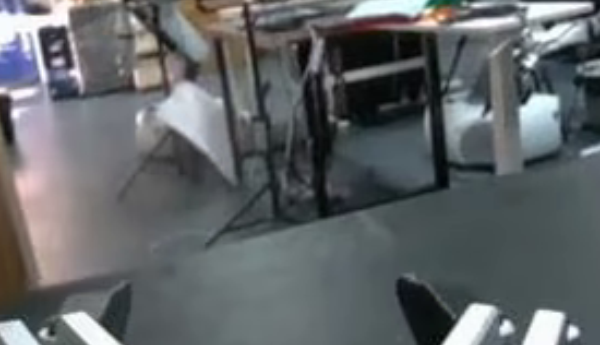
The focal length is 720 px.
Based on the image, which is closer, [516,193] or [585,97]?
[516,193]

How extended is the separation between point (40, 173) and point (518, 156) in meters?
2.962

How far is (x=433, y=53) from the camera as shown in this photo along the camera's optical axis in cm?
257.6

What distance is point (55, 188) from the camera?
3.779m

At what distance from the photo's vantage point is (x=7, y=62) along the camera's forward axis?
5866 millimetres

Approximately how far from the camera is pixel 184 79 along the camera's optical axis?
13.208 feet

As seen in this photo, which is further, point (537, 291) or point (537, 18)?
point (537, 18)

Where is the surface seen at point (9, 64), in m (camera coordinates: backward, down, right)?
(-5.882, -0.915, -2.467)

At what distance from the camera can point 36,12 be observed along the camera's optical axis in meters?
5.824

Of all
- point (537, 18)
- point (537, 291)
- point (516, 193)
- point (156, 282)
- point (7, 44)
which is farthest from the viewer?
point (7, 44)

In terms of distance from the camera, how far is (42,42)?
5933 millimetres

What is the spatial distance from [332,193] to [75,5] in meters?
3.566

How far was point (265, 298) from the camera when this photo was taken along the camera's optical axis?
1.927ft

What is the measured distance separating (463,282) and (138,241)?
2.490 meters

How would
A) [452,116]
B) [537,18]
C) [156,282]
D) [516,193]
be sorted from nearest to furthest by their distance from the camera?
[156,282] < [516,193] < [537,18] < [452,116]

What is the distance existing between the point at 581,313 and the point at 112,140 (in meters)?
4.306

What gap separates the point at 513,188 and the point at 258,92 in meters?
1.876

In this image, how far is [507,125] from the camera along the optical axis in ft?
6.505

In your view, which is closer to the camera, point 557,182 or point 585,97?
point 557,182

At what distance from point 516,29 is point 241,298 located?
136.5cm

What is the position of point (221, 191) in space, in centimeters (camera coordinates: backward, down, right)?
(-335.6, 8.4, -37.2)

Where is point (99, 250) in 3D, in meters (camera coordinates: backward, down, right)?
(-2.889, 0.313, -0.819)

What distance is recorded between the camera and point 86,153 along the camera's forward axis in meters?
4.321
